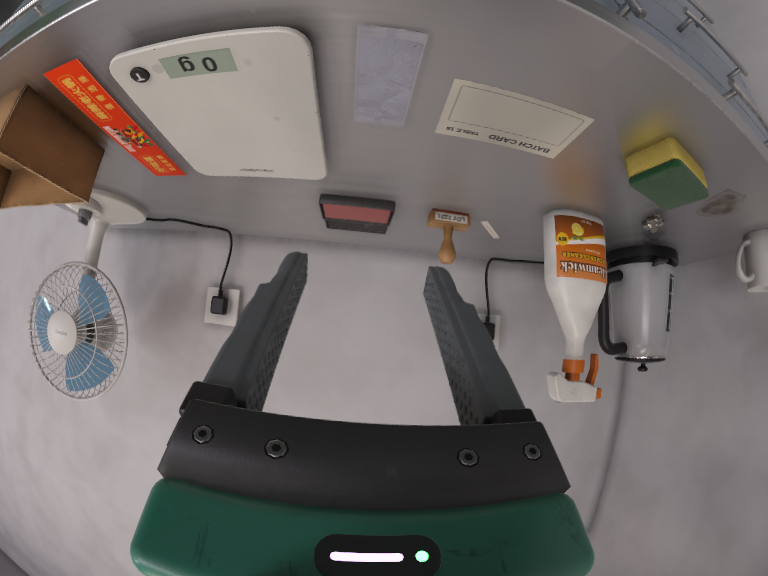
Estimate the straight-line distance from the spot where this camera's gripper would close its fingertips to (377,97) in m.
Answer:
0.157

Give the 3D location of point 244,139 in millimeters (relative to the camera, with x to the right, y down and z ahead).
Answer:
(-135, -144, 266)

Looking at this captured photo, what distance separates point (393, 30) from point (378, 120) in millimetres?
105

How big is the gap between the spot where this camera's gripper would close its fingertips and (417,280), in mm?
554

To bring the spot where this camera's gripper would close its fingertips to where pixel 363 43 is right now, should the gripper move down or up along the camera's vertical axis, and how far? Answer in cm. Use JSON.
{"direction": "up", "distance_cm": 15.5}

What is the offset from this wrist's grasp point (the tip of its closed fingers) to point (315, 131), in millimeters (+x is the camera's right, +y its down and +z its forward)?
(-52, -131, 87)

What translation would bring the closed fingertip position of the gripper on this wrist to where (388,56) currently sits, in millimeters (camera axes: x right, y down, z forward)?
(12, -151, 11)

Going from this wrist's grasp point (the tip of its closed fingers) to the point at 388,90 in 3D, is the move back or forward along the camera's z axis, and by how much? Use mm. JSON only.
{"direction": "forward", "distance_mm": 49}

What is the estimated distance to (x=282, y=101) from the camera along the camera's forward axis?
21.2cm

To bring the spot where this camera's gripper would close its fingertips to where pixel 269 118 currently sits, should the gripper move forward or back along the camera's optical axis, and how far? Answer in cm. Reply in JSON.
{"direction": "forward", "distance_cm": 6.6}

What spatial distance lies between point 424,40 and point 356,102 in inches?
3.46

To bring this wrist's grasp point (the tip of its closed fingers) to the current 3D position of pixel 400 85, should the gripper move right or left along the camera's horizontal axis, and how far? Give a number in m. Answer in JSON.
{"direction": "right", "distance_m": 0.022}

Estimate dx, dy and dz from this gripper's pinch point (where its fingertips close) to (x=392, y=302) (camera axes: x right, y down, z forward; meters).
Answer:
(0.028, 0.040, 0.536)

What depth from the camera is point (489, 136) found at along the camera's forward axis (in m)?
0.263

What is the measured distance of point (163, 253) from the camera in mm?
663

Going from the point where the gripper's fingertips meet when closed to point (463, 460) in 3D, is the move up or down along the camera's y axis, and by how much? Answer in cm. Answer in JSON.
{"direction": "down", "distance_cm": 4.1}

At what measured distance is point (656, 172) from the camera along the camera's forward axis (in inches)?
7.94

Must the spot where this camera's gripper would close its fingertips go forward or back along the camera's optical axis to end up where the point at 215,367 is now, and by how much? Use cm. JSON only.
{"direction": "back", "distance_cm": 8.8}

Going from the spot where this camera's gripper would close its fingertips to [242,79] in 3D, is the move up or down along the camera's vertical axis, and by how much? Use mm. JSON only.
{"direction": "up", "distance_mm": 144}

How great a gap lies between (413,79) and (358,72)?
0.135ft
